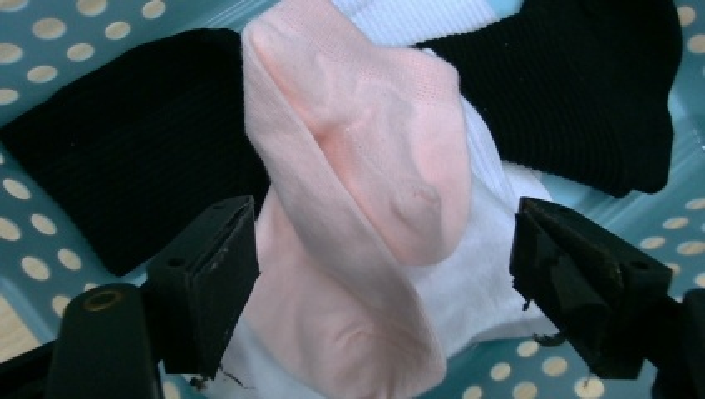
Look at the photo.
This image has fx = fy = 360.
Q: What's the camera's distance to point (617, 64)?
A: 171 millimeters
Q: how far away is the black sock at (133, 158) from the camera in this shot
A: 144 millimeters
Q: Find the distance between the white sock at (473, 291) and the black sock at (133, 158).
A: 145 millimeters
